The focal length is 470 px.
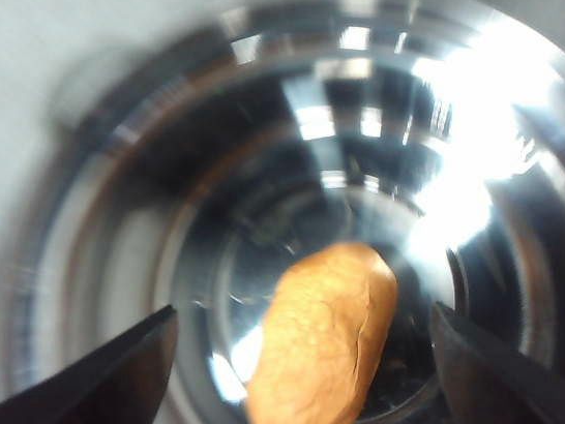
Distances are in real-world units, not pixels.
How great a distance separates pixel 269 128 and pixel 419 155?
0.077 meters

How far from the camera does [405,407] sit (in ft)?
0.736

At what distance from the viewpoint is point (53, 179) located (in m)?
0.195

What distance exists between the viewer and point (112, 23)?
36.2cm

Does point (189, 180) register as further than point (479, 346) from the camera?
Yes

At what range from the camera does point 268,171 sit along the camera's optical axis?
0.258 meters

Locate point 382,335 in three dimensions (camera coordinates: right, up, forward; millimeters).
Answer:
(41, -50, 189)

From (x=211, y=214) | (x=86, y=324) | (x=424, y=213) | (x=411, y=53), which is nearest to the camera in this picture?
(x=411, y=53)

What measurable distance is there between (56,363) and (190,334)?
79mm

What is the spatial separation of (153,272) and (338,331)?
0.397 feet

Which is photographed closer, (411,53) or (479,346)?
(479,346)

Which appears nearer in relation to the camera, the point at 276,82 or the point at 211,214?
the point at 276,82

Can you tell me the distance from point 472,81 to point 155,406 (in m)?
0.149

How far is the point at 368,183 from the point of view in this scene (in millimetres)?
249

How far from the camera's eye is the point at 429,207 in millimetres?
234

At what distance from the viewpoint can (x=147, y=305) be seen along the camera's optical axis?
25.2 cm

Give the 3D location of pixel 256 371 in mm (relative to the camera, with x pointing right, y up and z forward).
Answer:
(-10, -63, 185)

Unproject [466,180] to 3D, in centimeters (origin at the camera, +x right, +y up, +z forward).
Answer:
(8.5, 1.5, 21.3)

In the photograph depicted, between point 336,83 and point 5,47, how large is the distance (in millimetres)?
303

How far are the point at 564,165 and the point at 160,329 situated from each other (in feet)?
0.459

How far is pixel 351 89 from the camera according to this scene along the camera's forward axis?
0.212m

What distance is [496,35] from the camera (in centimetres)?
15.2

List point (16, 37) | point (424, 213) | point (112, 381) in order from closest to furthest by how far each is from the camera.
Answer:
point (112, 381), point (424, 213), point (16, 37)
